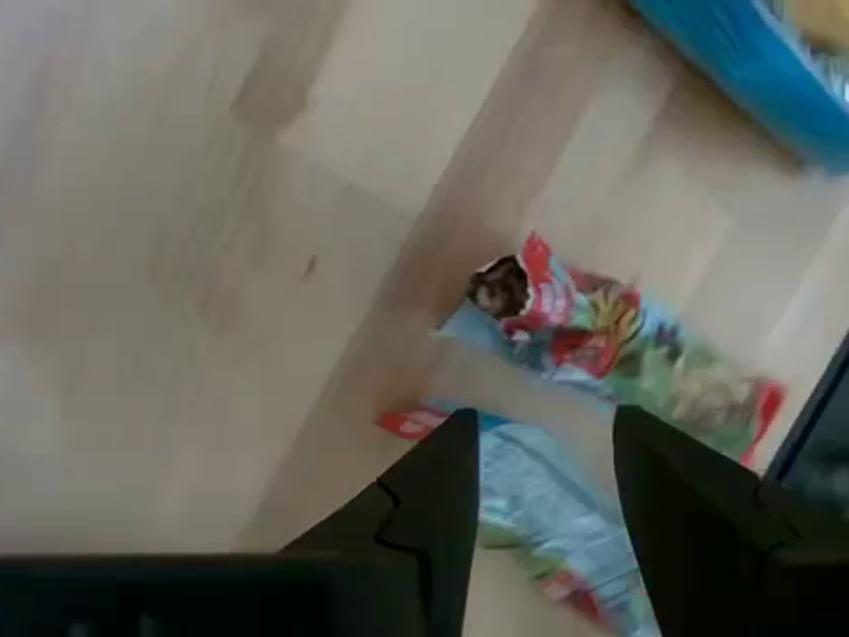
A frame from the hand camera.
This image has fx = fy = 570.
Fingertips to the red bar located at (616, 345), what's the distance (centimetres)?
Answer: ~4.7 centimetres.
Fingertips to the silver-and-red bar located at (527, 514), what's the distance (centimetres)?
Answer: ~6.3 centimetres.
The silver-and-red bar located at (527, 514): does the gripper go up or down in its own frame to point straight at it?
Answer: Down.
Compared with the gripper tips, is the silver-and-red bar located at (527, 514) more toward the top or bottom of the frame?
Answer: Bottom.
